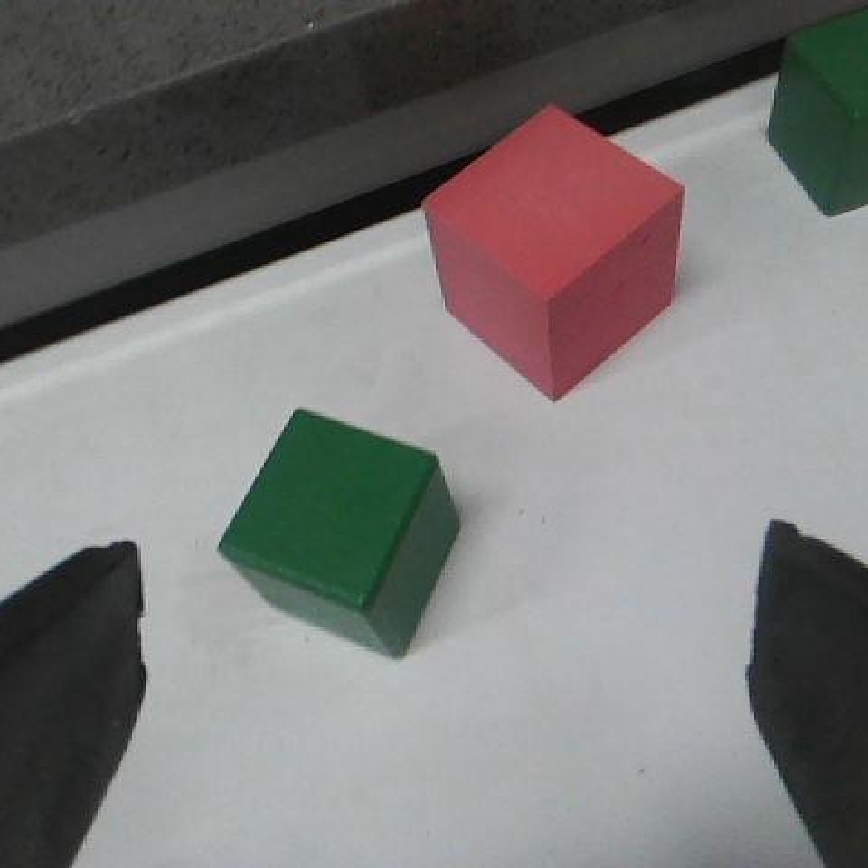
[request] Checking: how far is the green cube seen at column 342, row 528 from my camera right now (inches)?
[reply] 9.7 inches or so.
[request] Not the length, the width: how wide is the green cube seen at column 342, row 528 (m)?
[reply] Best guess: 0.065 metres.
